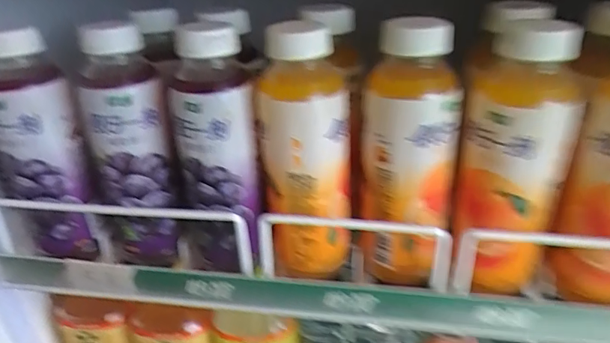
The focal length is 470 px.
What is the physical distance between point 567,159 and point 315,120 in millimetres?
166

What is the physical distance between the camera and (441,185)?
1.050 feet

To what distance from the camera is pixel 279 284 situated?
34.9cm

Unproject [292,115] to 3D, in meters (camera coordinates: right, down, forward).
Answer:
(-0.008, -0.036, 0.301)

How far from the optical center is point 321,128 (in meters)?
0.309

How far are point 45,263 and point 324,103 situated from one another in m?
0.269

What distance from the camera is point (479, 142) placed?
30.7 centimetres

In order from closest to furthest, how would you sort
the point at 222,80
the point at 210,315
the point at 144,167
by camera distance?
1. the point at 222,80
2. the point at 144,167
3. the point at 210,315

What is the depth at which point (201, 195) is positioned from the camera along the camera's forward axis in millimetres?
347

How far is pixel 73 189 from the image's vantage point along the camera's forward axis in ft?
1.236

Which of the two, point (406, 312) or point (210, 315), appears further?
point (210, 315)

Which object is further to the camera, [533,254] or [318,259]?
[318,259]

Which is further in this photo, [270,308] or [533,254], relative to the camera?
[270,308]

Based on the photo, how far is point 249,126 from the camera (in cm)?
32.8

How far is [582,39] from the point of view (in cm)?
27.5

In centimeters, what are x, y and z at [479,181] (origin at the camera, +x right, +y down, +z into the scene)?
(11.7, 0.7, 31.1)

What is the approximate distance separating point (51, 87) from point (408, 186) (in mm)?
267

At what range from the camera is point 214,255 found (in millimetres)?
375

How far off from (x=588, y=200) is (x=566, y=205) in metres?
0.019

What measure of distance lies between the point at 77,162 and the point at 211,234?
0.410 feet

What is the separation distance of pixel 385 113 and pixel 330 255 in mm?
121

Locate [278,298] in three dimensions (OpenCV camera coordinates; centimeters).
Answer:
(-2.0, 9.6, 35.4)

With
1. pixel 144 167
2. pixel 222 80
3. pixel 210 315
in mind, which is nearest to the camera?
pixel 222 80
